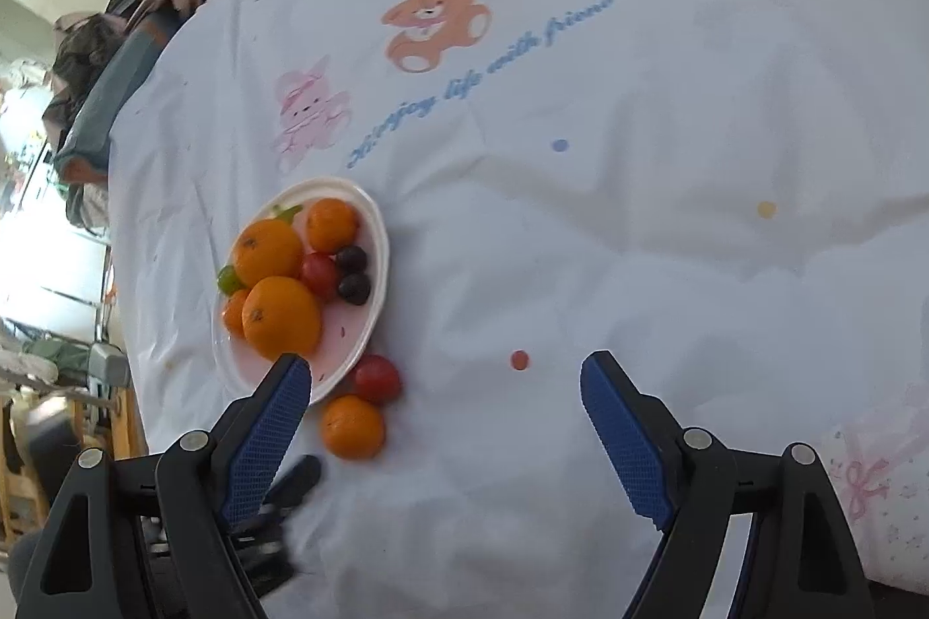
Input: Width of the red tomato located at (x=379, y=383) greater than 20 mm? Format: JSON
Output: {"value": true}
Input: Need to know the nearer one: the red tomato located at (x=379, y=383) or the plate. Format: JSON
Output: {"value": "red tomato"}
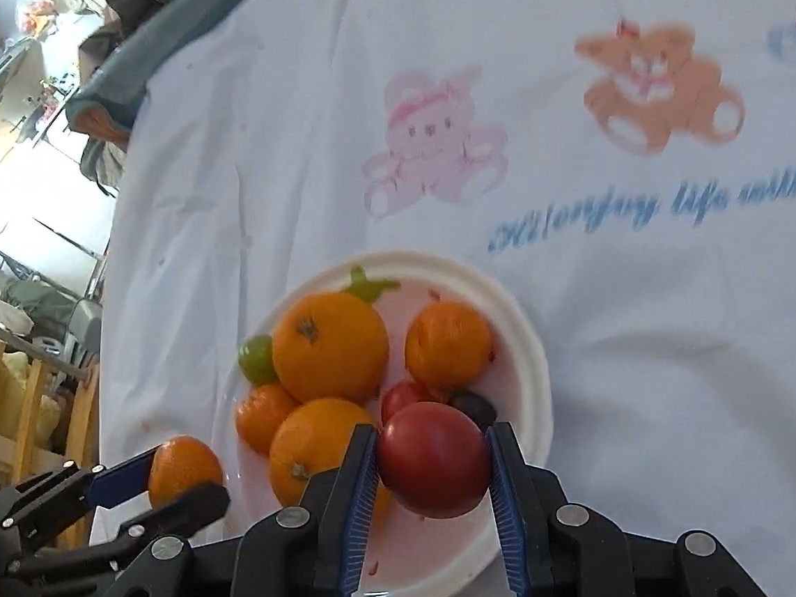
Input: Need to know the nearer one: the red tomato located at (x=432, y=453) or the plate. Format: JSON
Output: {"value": "red tomato"}
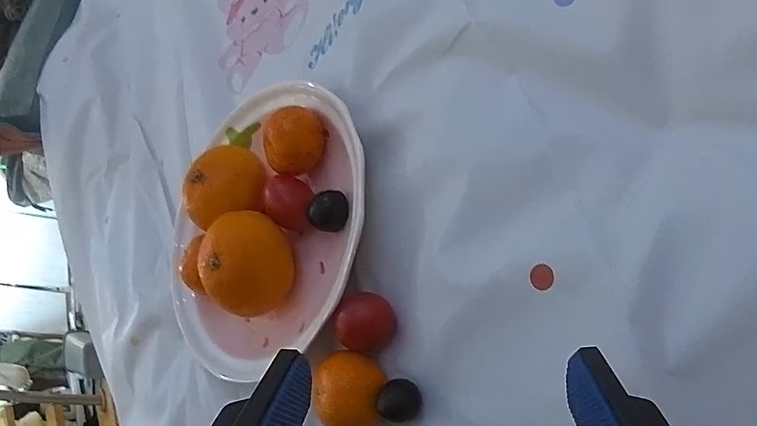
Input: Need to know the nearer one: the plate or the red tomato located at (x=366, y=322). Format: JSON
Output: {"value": "red tomato"}
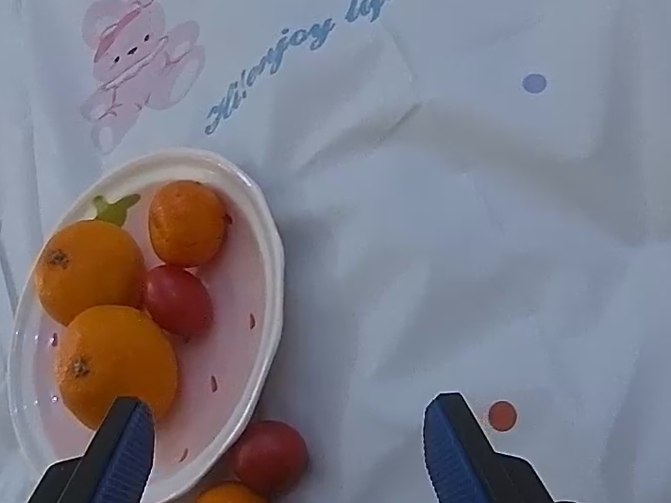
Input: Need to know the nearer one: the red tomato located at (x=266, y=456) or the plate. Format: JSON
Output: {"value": "red tomato"}
